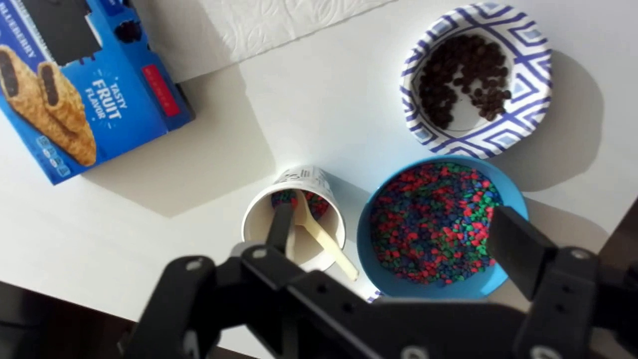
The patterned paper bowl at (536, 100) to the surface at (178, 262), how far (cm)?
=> Somewhere around 38 centimeters.
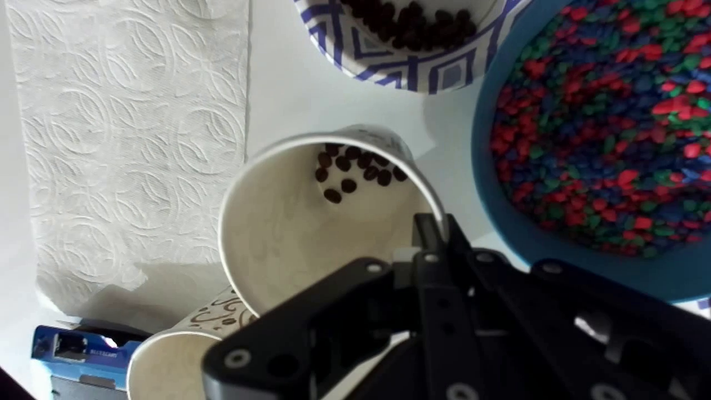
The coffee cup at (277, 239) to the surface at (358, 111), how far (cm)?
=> Somewhere around 12 centimeters.
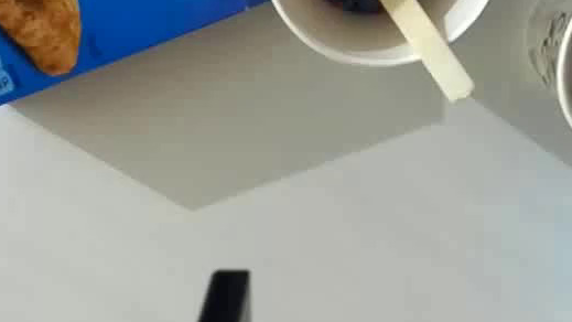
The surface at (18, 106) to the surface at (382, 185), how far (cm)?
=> Somewhere around 20 centimeters.
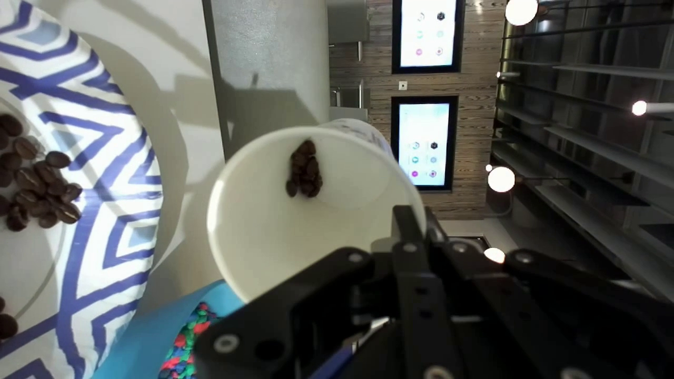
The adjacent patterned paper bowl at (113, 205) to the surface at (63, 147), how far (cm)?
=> Somewhere around 4 centimeters.
